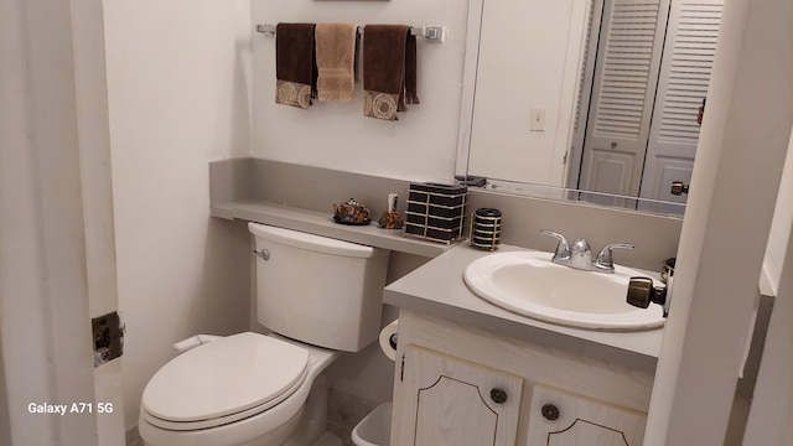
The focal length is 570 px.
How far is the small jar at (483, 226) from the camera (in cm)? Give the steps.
Edges: (485, 207), (485, 250)
Actual size ≈ 11.8 cm
Size in pixels = 250 - 207 = 43 px
Distance from the camera = focal length · actual size / size in pixels = 570 · 11.8 / 43 = 156.4 cm
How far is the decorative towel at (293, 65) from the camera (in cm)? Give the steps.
Edges: (296, 22), (296, 107)
Actual size ≈ 27.1 cm
Size in pixels = 107 - 22 = 85 px
Distance from the camera = focal length · actual size / size in pixels = 570 · 27.1 / 85 = 181.7 cm
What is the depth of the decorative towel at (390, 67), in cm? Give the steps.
Edges: (388, 24), (391, 121)
Actual size ≈ 28.8 cm
Size in pixels = √((391 - 388)² + (121 - 24)²) = 97 px
Distance from the camera = focal length · actual size / size in pixels = 570 · 28.8 / 97 = 169.2 cm
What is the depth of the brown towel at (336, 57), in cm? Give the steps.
Edges: (336, 22), (336, 101)
Actual size ≈ 24.4 cm
Size in pixels = 101 - 22 = 79 px
Distance from the camera = focal length · actual size / size in pixels = 570 · 24.4 / 79 = 176.1 cm
